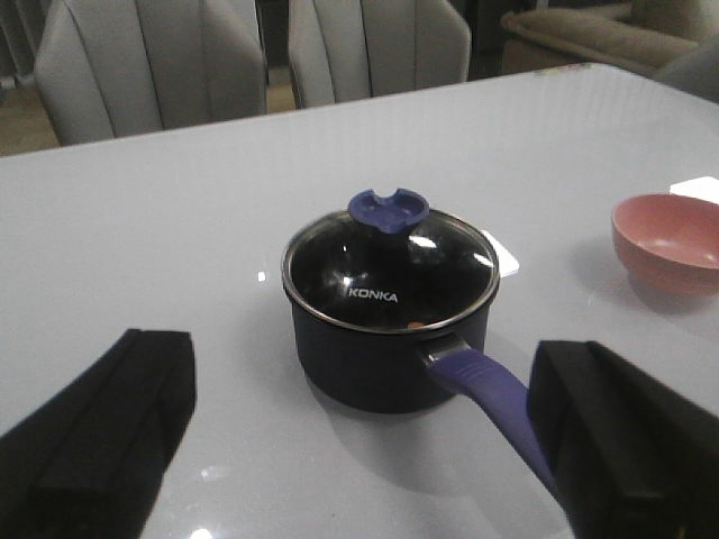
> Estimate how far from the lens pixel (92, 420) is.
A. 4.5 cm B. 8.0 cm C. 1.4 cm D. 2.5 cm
B
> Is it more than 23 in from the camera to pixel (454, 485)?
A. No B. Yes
A
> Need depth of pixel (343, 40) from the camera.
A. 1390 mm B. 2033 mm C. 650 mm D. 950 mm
A
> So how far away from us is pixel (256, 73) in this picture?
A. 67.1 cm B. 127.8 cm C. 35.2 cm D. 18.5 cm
B
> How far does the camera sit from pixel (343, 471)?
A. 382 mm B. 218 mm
A
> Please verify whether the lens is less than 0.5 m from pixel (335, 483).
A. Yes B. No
A
